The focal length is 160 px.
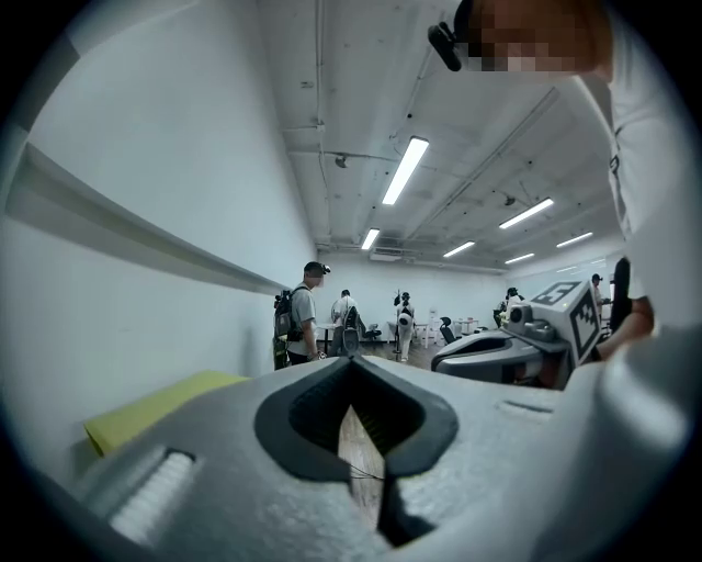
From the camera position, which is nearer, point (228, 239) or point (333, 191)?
point (228, 239)

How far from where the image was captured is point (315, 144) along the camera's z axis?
166.9 cm

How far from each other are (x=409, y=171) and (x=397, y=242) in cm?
329.5

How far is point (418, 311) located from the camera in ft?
16.631

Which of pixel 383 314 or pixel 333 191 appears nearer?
pixel 333 191

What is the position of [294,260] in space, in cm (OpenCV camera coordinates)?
(-95.9, -31.1, 271.8)

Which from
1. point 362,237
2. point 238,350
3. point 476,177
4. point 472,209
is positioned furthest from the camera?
point 362,237

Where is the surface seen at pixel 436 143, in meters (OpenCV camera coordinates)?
(1.167, -1.868, 1.745)

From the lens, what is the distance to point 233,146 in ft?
2.528

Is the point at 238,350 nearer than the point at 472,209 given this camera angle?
Yes

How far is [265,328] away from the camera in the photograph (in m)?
1.943

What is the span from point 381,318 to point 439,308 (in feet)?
6.634

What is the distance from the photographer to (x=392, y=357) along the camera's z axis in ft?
12.682

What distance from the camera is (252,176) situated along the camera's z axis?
1114 millimetres

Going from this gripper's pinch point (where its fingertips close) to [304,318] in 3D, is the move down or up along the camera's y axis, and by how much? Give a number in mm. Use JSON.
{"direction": "down", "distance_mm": 302}

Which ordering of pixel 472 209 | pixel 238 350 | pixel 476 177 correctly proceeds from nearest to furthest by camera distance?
pixel 238 350, pixel 476 177, pixel 472 209

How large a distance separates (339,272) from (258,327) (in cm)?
358.4

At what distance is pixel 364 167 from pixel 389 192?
2.113 feet

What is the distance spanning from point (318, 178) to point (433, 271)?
460.4 centimetres

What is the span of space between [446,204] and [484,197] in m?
0.923

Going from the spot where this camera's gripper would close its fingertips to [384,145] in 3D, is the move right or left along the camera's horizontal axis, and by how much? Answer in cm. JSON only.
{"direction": "right", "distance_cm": 43.3}

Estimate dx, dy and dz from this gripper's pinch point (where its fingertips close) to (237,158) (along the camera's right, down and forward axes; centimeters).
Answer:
(-79.0, -88.4, 74.6)

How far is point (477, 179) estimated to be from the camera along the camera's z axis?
234.6cm

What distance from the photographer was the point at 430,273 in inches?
206.22

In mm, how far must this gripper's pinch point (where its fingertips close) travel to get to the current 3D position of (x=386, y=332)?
5227

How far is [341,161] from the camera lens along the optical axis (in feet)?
5.585

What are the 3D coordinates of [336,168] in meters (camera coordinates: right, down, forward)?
(-0.232, -1.737, 2.313)
